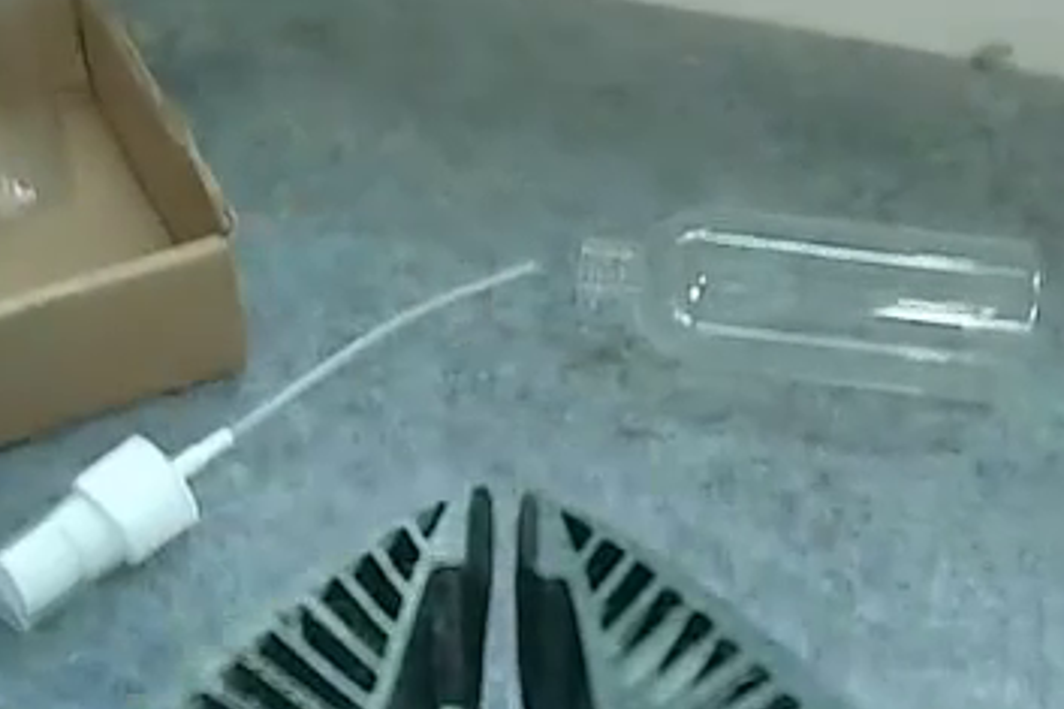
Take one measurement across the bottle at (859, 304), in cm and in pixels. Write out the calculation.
Actual size ≈ 12.4 cm
Edge pixels: (576, 272), (1035, 325)
Size in the image = √((1035 - 576)² + (325 - 272)²) = 462 px
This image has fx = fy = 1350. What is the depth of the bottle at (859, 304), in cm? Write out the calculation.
Distance from the camera = focal length × actual size / size in the image = 1350 × 12.4 / 462 = 36.2 cm
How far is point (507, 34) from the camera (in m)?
0.471
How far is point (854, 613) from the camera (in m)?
0.289
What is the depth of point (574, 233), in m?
0.387
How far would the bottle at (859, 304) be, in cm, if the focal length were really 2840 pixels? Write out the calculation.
Distance from the camera = focal length × actual size / size in the image = 2840 × 12.4 / 462 = 76.2 cm
